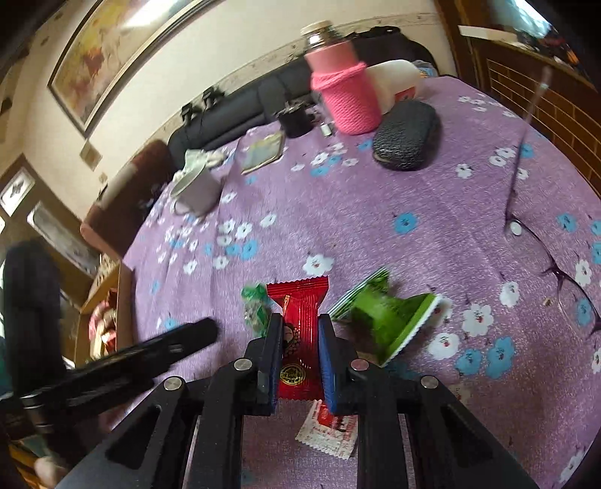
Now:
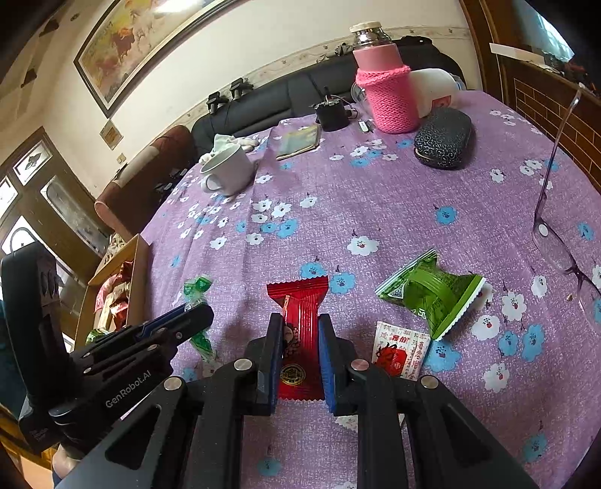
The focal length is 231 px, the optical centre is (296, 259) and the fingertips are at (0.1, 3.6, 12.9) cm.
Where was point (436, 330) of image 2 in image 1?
[383, 355]
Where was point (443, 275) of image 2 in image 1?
[387, 300]
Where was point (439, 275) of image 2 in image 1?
[384, 300]
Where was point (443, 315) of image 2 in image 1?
[390, 340]
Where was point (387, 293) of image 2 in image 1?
[337, 317]
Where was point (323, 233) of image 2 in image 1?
[281, 253]
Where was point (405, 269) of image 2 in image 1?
[355, 291]
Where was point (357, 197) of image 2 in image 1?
[313, 211]
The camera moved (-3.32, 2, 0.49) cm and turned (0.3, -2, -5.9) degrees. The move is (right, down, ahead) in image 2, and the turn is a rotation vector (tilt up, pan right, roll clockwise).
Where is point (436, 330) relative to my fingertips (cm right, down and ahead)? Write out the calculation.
Match in image 1: (383, 355)
Lens distortion: too large to triangulate
Depth ≈ 11.4 cm
Right of the camera ≈ 8.3 cm
Down from the camera ≈ 4.2 cm
From the fingertips = (right, down, depth) - fingertips = (8.3, 4.2, 11.4) - (0.1, 3.6, 12.9) = (8.2, 0.6, -1.5) cm
Between the fingers? no
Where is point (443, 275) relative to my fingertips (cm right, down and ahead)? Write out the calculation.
Match in image 1: (387, 300)
Lens distortion: too large to triangulate
Depth ≈ 11.7 cm
Right of the camera ≈ 8.7 cm
Down from the camera ≈ 1.0 cm
From the fingertips = (right, down, depth) - fingertips = (8.7, 1.0, 11.7) - (0.1, 3.6, 12.9) = (8.6, -2.6, -1.2) cm
Between the fingers? no
